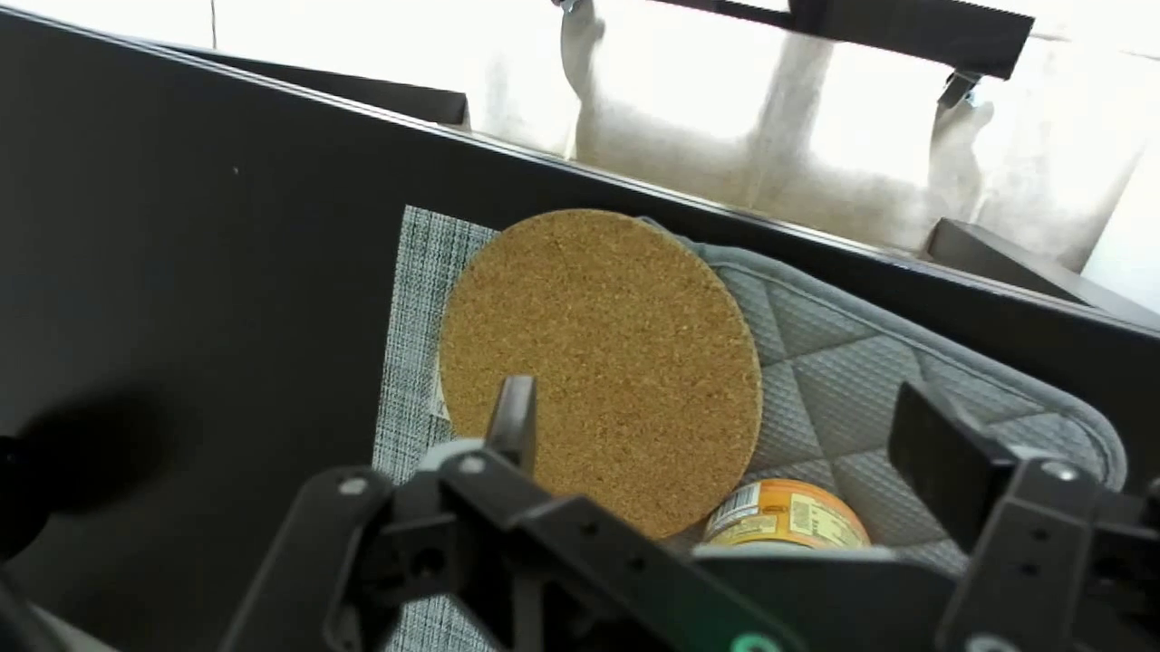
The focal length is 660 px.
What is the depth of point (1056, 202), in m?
0.90
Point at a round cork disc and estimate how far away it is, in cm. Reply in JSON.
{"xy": [590, 309], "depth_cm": 32.9}
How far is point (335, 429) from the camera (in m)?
0.44
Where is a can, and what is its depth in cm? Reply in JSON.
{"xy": [779, 510], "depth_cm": 30.0}
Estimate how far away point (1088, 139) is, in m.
0.87
